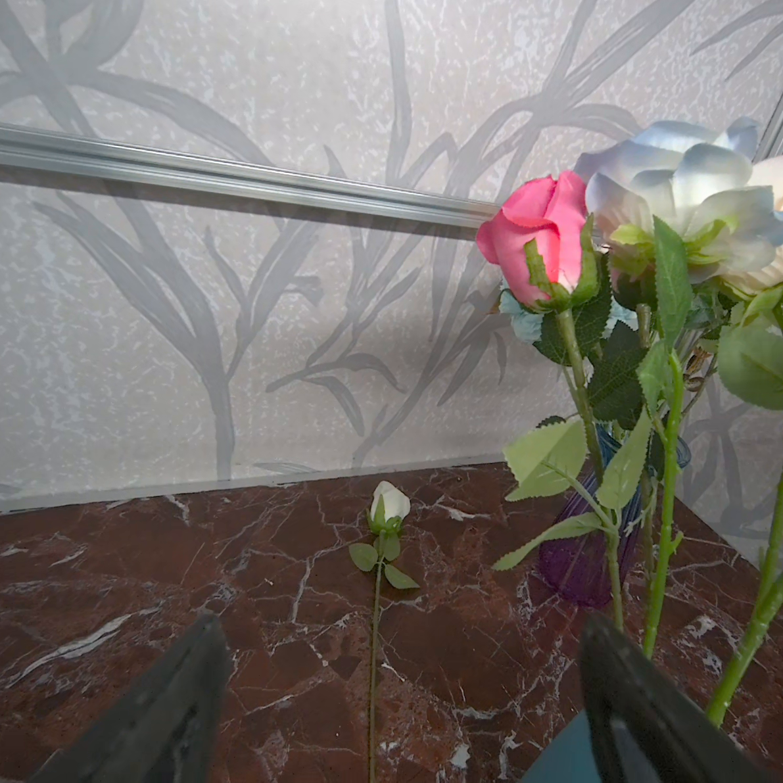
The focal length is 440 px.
The long thin stem at column 673, row 436 lies roughly 0.195 m from the fingertips.
